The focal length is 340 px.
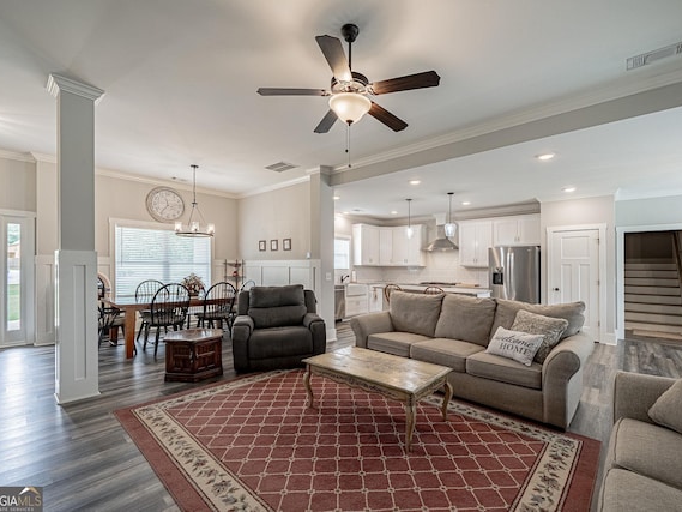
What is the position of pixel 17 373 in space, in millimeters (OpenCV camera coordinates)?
(-3635, 1322, 3937)

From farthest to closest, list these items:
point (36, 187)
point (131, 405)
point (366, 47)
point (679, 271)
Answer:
point (679, 271) → point (36, 187) → point (131, 405) → point (366, 47)

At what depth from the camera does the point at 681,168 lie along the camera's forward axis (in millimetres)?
4401

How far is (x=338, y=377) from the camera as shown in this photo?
2.71 meters

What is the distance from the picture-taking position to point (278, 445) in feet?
7.87

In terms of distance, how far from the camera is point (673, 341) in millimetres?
5734

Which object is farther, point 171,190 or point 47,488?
point 171,190

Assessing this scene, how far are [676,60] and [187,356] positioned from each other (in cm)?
504

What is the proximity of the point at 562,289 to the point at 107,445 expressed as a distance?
683 cm

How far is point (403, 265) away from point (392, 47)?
6853 millimetres

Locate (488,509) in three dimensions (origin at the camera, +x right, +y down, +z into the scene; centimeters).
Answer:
(78, 133, 177)

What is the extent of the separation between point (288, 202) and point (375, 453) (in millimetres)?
4992

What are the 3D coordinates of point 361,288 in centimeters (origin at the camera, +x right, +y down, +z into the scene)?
(50, 78, 816)

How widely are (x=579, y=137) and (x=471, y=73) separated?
56.4 inches

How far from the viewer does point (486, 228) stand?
7.47 meters

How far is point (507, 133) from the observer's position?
11.9ft

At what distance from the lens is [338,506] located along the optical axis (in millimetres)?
1793

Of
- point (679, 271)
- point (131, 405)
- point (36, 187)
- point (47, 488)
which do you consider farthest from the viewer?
point (679, 271)

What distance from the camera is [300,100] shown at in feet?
10.8

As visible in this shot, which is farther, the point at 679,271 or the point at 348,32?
the point at 679,271

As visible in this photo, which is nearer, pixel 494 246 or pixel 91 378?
pixel 91 378

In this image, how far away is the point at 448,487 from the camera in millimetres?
1942

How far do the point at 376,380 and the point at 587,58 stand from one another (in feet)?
9.48
